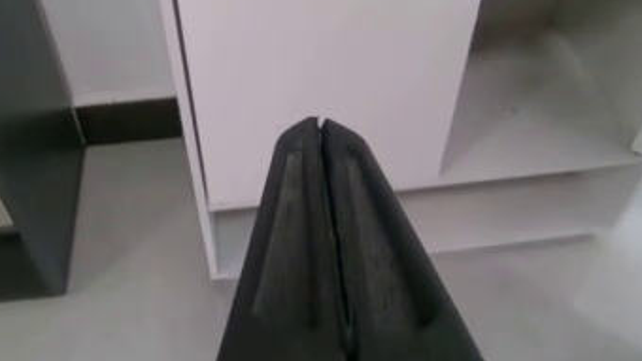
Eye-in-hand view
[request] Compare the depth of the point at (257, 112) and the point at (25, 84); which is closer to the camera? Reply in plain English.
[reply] Pretty sure it's the point at (257, 112).
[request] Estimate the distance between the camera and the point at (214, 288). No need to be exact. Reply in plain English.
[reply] 24 inches.
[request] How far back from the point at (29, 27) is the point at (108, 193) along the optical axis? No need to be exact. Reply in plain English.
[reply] Estimated 5 inches.
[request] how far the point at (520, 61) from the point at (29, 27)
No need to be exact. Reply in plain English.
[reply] It's about 20 inches.
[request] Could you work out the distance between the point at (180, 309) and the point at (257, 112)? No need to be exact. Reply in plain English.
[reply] Close to 9 inches.
